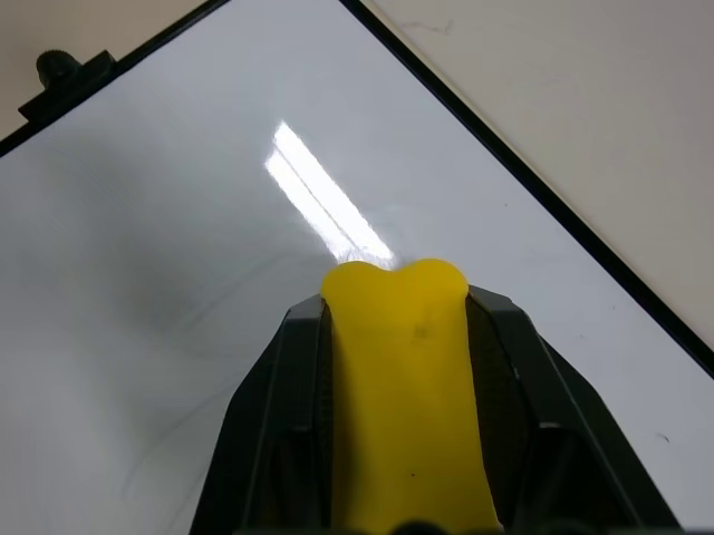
<question>Tell me the distance from the viewpoint to pixel [104, 434].</question>
<answer>Maybe 11.1 cm.</answer>
<question>Tell me the distance from the viewpoint to pixel [489, 454].</question>
<answer>Maybe 7.6 cm.</answer>
<question>Tell me the distance from the viewpoint to pixel [115, 110].</question>
<answer>Maybe 12.9 cm.</answer>
<question>Tell me the distance from the viewpoint to pixel [350, 519].</question>
<answer>Maybe 7.9 cm.</answer>
<question>Tell me the distance from the viewpoint to pixel [181, 70].</question>
<answer>Maybe 13.1 cm.</answer>
<question>Tell me the distance from the viewpoint to pixel [289, 314].</question>
<answer>Maybe 8.5 cm.</answer>
<question>Can you tell how far pixel [200, 274] is from the camera?</question>
<answer>It's roughly 11.9 cm from the lens.</answer>
<question>I want to know how far pixel [200, 274] is from pixel [489, 454].</question>
<answer>I'd say 8.4 cm.</answer>
